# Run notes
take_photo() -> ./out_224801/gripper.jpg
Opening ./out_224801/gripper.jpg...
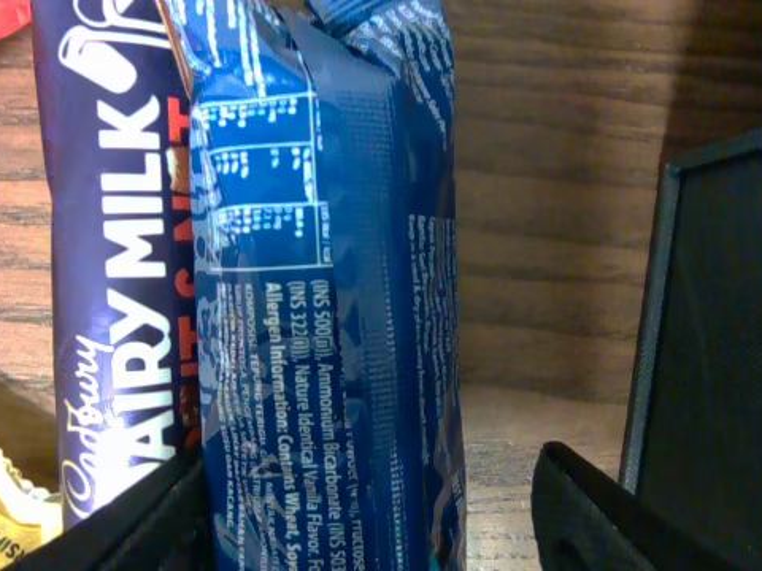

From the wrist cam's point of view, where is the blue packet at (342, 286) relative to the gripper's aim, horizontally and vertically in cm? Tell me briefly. You'd go 0 cm left and 4 cm up.
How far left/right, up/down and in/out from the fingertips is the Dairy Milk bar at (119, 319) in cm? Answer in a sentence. The fingertips need to go 4 cm left, 3 cm up and 1 cm forward.
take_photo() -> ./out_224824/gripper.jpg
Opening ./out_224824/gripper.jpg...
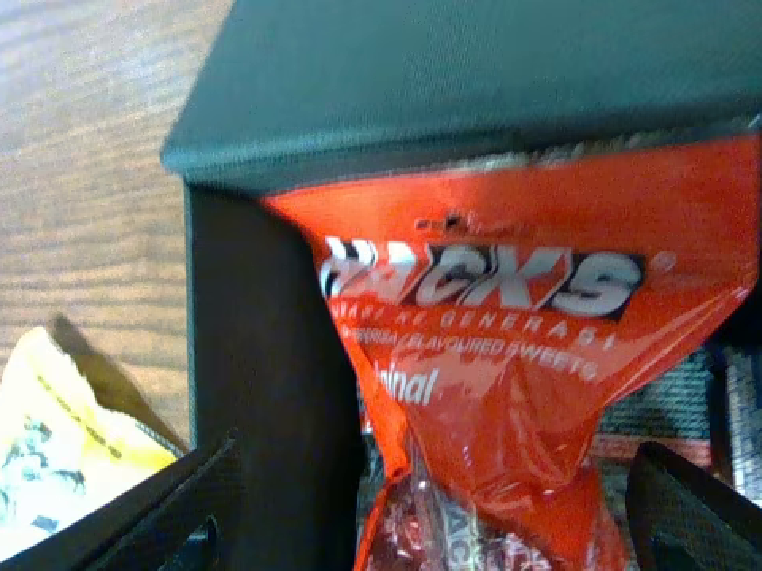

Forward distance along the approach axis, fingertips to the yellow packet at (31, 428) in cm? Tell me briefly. Around 11 cm forward.
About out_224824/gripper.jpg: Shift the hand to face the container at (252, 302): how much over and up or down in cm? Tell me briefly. 5 cm left and 1 cm up in the gripper's frame.
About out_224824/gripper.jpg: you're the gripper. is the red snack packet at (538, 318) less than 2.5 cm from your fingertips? no
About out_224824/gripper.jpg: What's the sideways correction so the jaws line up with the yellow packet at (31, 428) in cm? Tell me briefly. Looks like 18 cm left.
